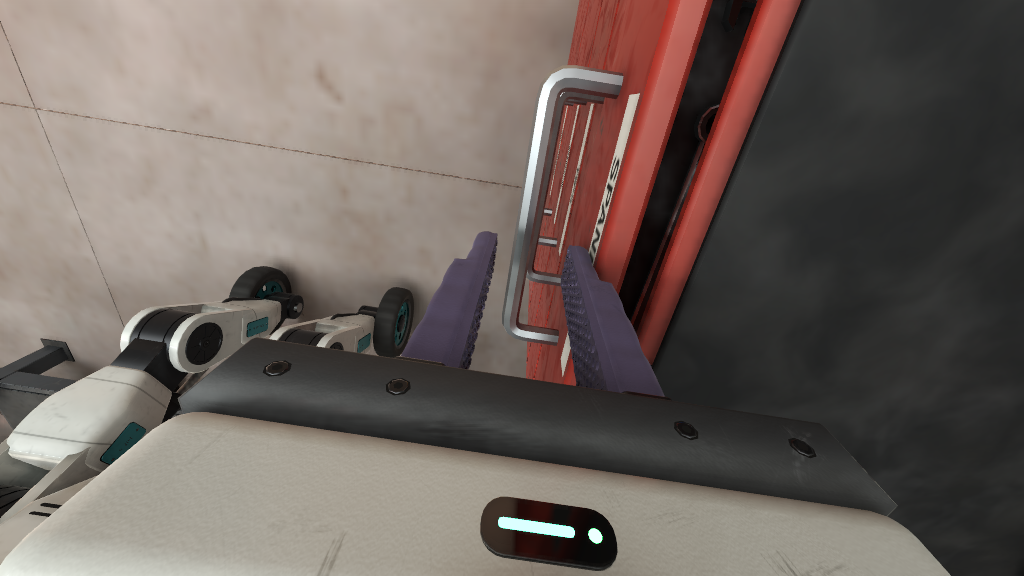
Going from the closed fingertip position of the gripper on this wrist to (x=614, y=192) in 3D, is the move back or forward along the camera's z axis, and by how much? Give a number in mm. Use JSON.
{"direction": "back", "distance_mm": 44}

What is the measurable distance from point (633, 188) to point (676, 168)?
3.97 inches

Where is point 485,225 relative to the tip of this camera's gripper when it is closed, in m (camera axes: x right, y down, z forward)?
(-0.086, -0.161, 0.816)

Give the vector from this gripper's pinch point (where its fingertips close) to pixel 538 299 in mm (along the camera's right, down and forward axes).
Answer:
(31, 35, 359)

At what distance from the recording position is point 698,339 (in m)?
0.168

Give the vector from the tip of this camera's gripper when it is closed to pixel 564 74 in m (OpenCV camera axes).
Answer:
(0.016, -0.091, -0.025)

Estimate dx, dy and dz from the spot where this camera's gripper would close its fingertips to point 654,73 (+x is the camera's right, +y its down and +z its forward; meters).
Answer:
(0.044, -0.065, -0.069)

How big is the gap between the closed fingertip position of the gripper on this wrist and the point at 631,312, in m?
0.119

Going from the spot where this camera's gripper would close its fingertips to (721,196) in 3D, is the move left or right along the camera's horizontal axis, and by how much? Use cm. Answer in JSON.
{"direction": "right", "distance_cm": 7.2}

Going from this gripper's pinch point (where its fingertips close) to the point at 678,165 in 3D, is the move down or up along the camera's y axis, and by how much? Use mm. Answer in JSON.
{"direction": "up", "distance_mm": 62}

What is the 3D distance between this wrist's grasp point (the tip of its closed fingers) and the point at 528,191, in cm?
3.9

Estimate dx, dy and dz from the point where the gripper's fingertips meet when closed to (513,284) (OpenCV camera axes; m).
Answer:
(-0.009, 0.015, 0.029)

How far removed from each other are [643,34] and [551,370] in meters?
0.202

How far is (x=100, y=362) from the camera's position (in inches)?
52.99

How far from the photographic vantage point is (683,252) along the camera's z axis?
15.5 cm

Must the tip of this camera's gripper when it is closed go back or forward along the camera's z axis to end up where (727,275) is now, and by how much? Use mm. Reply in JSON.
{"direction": "back", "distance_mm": 54}

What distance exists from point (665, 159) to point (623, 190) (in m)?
0.098

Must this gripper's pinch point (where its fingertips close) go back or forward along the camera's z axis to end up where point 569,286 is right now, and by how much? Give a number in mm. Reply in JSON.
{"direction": "back", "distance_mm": 28}

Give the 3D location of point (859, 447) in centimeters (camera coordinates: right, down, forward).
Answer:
(18.6, 8.5, 19.2)

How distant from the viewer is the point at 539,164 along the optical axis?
0.202m
